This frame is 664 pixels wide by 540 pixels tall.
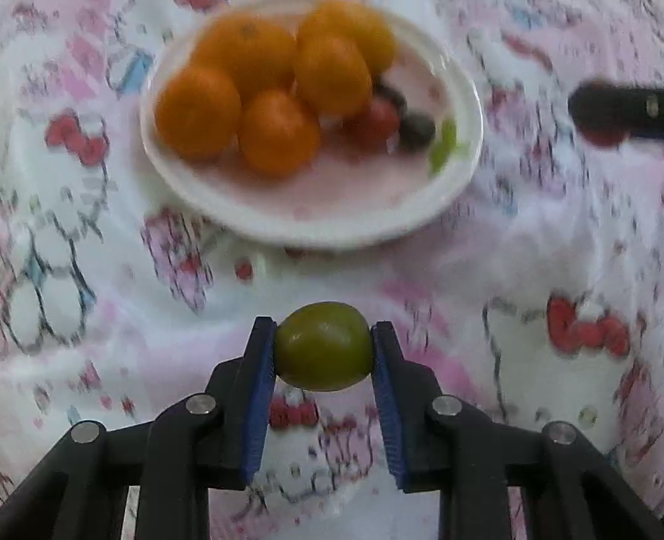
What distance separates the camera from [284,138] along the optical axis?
178 millimetres

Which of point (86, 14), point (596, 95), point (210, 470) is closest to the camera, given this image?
point (210, 470)

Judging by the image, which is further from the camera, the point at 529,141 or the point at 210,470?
the point at 529,141

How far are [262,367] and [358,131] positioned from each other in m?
0.148

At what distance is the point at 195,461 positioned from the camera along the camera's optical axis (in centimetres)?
6.5

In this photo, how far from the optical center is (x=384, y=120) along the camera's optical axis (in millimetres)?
200

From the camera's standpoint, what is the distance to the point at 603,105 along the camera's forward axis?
0.111 metres

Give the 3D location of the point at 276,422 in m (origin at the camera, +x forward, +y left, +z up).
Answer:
(0.163, 0.024, -0.068)

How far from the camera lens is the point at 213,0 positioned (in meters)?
0.235

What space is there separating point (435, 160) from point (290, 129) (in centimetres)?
8.5

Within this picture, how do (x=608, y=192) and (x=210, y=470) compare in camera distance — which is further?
(x=608, y=192)

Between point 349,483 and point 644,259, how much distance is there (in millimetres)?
227

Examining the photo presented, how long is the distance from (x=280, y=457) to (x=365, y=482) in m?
0.040

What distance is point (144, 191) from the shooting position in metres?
0.181

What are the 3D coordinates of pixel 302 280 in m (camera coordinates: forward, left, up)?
(0.187, 0.014, -0.005)

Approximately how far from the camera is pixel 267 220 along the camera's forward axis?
17.3cm

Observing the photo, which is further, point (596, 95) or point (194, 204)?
point (194, 204)

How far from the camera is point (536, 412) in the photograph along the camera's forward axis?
0.550ft

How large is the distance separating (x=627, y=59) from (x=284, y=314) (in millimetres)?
411

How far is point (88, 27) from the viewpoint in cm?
20.2

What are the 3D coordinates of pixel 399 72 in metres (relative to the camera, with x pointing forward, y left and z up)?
(0.235, -0.047, 0.132)

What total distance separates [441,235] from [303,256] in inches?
2.96

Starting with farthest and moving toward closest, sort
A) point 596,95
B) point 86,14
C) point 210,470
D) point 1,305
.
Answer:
1. point 86,14
2. point 1,305
3. point 596,95
4. point 210,470
